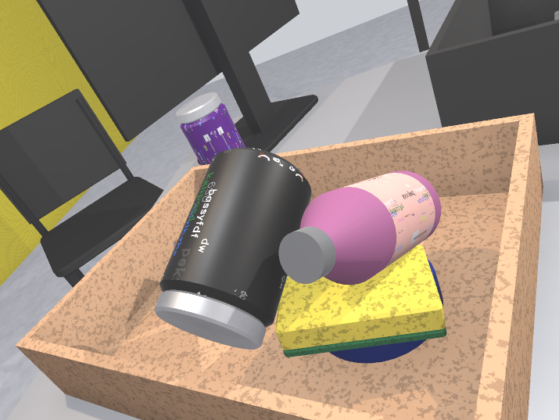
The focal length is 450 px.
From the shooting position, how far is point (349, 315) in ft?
0.965

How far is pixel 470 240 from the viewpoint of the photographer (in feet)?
1.291

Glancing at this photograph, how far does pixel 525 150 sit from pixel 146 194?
1417mm

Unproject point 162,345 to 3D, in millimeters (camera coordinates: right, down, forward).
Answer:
(-116, 134, 441)

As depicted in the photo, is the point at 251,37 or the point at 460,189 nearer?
the point at 460,189

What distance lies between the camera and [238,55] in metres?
0.762

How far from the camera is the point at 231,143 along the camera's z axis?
62.5 cm

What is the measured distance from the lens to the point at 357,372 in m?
0.328

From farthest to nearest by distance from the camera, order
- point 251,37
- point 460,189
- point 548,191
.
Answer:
point 251,37 > point 460,189 > point 548,191

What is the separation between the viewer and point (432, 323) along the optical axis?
28.5 cm

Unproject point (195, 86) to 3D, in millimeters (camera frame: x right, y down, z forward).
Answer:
(-136, -198, 722)

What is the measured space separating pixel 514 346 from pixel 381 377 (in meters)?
0.106

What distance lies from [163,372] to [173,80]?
503 mm

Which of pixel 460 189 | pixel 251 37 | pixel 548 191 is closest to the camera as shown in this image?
pixel 548 191

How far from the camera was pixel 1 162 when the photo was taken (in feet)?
5.083

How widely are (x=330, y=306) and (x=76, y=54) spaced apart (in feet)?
1.556

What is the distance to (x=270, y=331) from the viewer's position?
0.398m

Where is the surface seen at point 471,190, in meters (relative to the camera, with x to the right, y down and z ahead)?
(0.186, -0.019, 0.440)

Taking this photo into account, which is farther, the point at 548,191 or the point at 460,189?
the point at 460,189

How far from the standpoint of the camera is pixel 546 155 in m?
0.454

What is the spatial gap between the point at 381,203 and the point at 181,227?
348mm

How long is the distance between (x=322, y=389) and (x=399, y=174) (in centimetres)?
17.0
